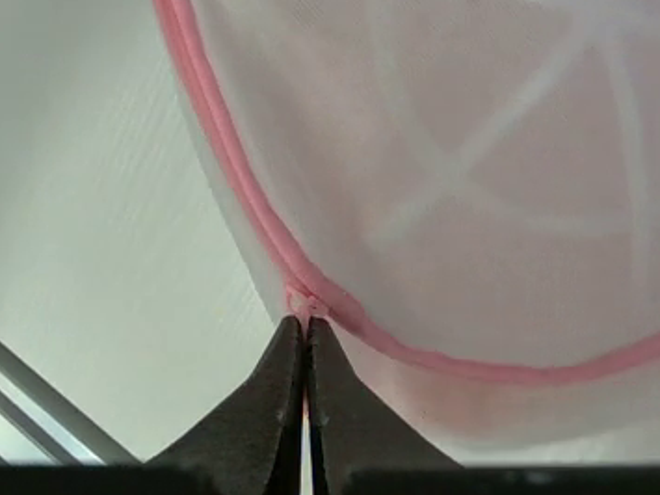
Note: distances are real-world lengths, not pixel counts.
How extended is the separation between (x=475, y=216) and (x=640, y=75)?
66 millimetres

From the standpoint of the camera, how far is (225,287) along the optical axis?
29.7cm

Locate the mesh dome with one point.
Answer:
[558, 66]

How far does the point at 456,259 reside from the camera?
0.780 ft

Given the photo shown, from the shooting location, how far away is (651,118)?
22.4 centimetres

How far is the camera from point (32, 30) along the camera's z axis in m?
0.320

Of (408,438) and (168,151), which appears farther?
(168,151)

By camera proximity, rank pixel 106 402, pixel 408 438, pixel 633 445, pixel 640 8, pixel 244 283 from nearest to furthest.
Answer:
pixel 408 438, pixel 640 8, pixel 633 445, pixel 244 283, pixel 106 402

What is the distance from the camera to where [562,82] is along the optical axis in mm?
224

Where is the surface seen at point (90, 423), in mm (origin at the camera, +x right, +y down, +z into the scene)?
(-110, 80, 331)

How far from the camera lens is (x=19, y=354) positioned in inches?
13.50

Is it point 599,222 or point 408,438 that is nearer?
point 408,438

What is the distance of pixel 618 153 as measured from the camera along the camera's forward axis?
0.746 ft

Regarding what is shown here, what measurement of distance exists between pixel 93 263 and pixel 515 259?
0.608ft

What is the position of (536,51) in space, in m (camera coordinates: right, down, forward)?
(0.063, -0.060, 0.221)

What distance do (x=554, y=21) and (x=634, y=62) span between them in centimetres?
2.8

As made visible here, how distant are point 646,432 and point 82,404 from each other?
0.774 feet

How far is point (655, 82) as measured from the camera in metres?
0.223
